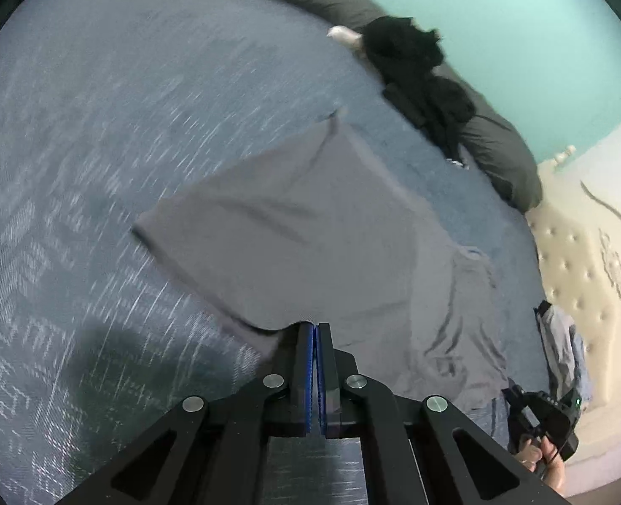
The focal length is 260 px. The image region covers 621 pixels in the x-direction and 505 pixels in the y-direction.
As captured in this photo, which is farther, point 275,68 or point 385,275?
point 275,68

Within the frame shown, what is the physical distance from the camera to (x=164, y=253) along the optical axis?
110mm

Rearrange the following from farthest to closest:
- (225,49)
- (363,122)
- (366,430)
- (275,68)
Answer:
(363,122) → (275,68) → (225,49) → (366,430)

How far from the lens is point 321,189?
0.187 meters

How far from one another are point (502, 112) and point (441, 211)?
42.08 inches

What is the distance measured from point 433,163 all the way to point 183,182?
1.517 feet

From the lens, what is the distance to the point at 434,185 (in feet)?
1.226

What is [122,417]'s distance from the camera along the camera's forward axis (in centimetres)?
6.6

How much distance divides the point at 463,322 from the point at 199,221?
0.867ft

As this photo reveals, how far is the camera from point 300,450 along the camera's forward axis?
102mm

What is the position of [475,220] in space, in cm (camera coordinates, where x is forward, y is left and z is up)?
(46.8, -34.9, 7.1)

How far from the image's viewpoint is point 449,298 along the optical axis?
0.238m

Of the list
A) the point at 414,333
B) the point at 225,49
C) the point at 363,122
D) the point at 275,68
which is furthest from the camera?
the point at 363,122

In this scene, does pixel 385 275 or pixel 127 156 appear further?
pixel 385 275

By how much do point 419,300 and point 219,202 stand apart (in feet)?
0.567

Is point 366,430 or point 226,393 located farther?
point 226,393

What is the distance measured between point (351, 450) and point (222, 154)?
194 mm

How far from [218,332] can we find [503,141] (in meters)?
1.154

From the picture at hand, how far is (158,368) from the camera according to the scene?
87mm

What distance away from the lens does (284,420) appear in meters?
0.063

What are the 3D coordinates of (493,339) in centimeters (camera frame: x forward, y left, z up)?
(28.3, -25.7, -12.1)

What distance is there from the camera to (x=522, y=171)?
2.589 feet

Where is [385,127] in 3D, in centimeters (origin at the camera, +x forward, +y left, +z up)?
(35.7, -11.5, 19.4)
